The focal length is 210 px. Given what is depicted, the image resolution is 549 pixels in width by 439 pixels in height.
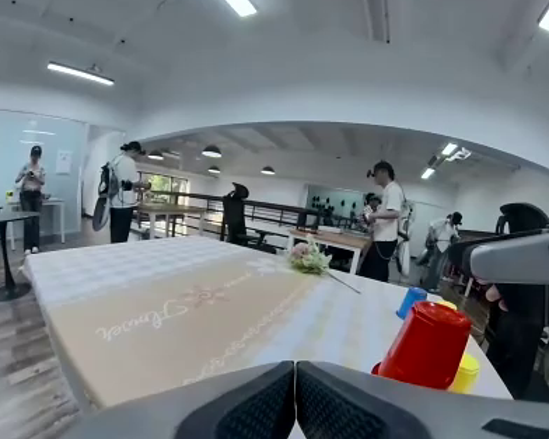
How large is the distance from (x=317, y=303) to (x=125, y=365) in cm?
40.2

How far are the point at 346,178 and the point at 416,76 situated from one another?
2489 millimetres

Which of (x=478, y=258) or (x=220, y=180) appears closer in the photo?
(x=478, y=258)

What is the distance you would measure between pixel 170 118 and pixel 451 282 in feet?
21.41

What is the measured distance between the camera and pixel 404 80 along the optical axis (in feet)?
6.78

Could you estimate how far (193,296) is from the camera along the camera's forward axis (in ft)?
1.39

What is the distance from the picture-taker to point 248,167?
5018 mm

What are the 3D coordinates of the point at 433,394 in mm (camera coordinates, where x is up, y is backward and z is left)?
(-60, -47, -56)

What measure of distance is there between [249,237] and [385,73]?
2.51 metres

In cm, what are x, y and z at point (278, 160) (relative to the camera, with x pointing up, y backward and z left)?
(134.3, -484.4, -7.2)

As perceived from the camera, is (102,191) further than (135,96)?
No

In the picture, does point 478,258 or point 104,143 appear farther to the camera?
point 104,143

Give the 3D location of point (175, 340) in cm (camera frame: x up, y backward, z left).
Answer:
(-17.4, -27.0, 15.2)

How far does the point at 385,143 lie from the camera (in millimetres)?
3931

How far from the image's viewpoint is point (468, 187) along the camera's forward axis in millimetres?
3559

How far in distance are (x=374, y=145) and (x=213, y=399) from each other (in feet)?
15.55

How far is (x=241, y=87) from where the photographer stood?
3.05 m

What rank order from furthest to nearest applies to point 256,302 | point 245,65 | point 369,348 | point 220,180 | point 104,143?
point 220,180 > point 104,143 > point 245,65 > point 256,302 > point 369,348

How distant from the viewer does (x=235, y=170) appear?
508.8cm

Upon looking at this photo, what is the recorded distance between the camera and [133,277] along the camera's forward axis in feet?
1.55

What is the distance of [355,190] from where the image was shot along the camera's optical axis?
4248 millimetres

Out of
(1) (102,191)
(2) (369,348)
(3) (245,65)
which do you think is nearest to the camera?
(2) (369,348)

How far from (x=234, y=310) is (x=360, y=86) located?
2838mm
